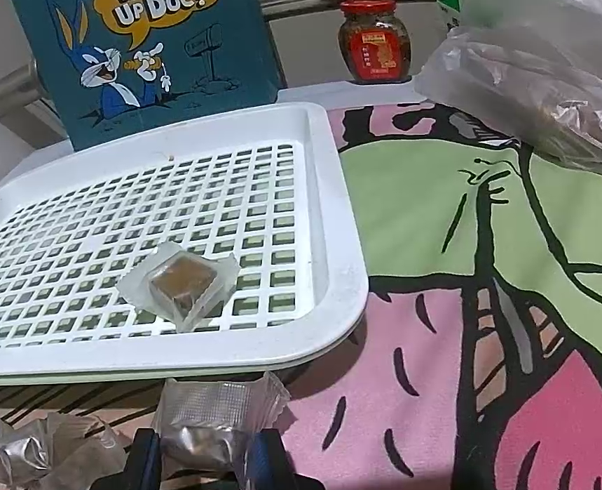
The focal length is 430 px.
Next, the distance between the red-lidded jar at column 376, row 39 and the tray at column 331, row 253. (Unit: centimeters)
38 centimeters.
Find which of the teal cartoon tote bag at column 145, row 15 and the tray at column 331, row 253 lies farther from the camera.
The teal cartoon tote bag.
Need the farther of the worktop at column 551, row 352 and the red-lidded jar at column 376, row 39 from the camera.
The red-lidded jar.
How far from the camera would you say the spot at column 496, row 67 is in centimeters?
30 centimeters.
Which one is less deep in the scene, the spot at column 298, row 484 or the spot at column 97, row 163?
The spot at column 298, row 484.
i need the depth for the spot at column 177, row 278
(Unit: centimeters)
18 centimeters.
